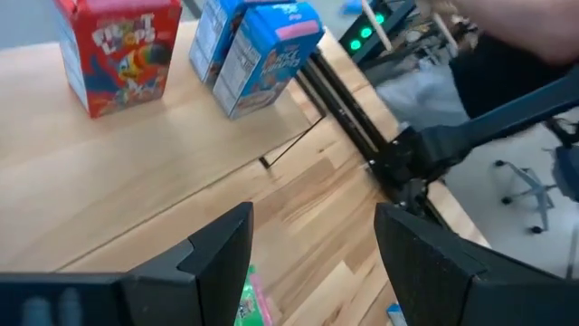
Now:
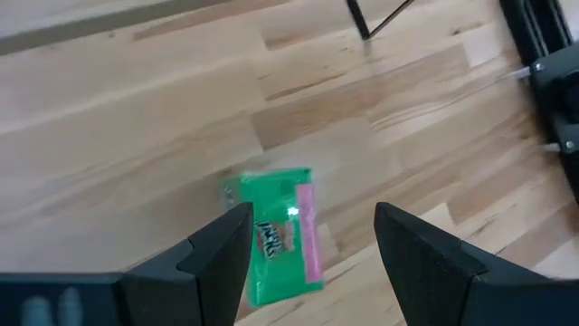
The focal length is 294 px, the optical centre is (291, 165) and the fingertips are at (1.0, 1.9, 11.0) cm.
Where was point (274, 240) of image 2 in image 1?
[243, 308]
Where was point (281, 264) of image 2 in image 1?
[250, 319]
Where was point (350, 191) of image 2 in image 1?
[279, 270]
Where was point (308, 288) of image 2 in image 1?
out of view
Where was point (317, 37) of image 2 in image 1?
[236, 175]
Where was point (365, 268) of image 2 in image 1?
[303, 321]
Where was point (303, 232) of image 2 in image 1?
[257, 300]
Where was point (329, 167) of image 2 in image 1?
[263, 257]
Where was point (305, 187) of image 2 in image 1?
[253, 275]
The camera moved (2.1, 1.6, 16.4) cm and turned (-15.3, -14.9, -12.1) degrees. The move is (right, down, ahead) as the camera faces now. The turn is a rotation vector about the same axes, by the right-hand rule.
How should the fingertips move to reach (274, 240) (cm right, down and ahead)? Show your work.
Match in image 1: (243, 308)
Lens distortion: small
With the camera's turn undone = (243, 308) rotated by (15.3, 14.9, 12.1) degrees = (302, 215)
Parallax in x = 302 - 274 = 28 px
Pixels from centre = 302 - 291 = 11 px
Depth = (focal length * move right - pixels from centre * move ahead) / parallax = (294 * 2.1 - 11 * 16.4) / 28 = (617.4 - 180.4) / 28 = 437 / 28 = 15.6 cm
Right of the camera = (x - centre x) * depth / focal length = (274 - 291) * 15.6 / 294 = -0.9 cm
Down from the camera = (y - centre y) * depth / focal length = (240 - 165) * 15.6 / 294 = 4.0 cm
From the fingertips = (right, down, depth) - fingertips = (-0.9, 4.0, 15.6) - (1.0, 1.9, 11.0) = (-1.9, 2.1, 4.6) cm
Between the fingers? no
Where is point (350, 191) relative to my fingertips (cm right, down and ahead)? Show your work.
Match in image 1: (279, 270)
Lens distortion: small
With the camera's turn undone = (279, 270) rotated by (15.3, 14.9, 12.1) degrees = (342, 192)
Parallax in x = 342 - 350 = -8 px, too small to triangulate
Depth ~ 30.6 cm
Right of the camera = (x - centre x) * depth / focal length = (350 - 291) * 30.6 / 294 = 6.1 cm
Down from the camera = (y - centre y) * depth / focal length = (191 - 165) * 30.6 / 294 = 2.7 cm
From the fingertips = (right, down, depth) - fingertips = (6.1, 2.7, 30.6) - (1.0, 1.9, 11.0) = (5.1, 0.8, 19.6) cm
Between the fingers? no
